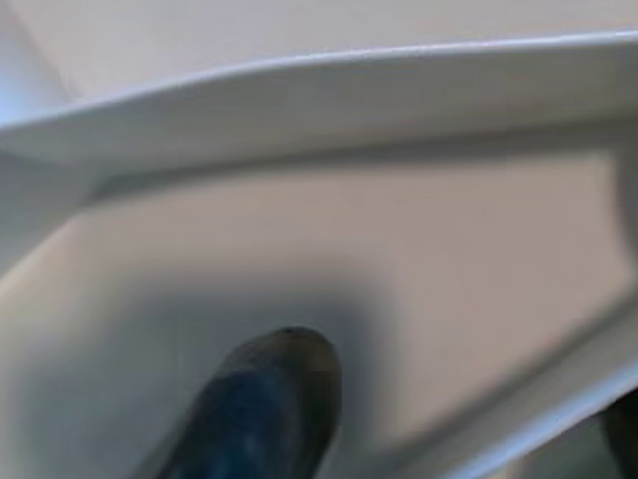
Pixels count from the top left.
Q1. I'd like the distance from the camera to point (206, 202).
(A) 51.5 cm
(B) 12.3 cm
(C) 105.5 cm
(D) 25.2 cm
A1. B

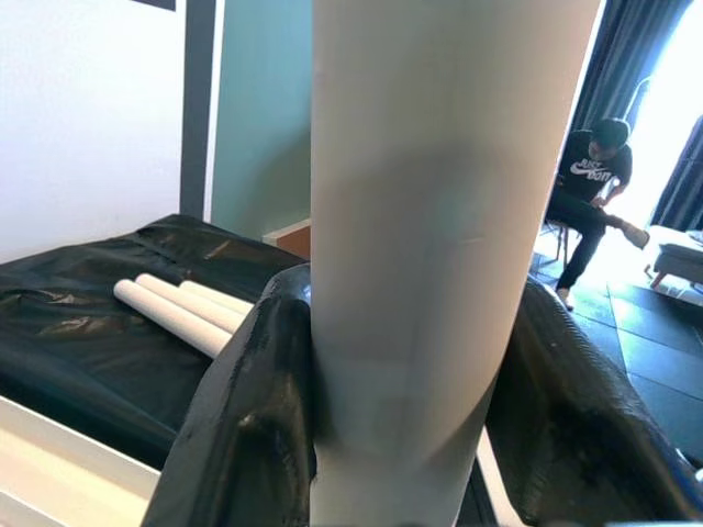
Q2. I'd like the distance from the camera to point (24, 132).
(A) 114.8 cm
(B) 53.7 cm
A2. B

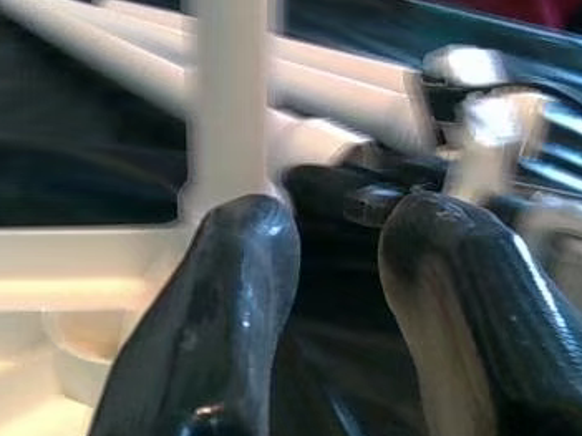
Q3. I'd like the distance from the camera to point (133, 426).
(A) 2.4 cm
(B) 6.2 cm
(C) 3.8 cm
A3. B

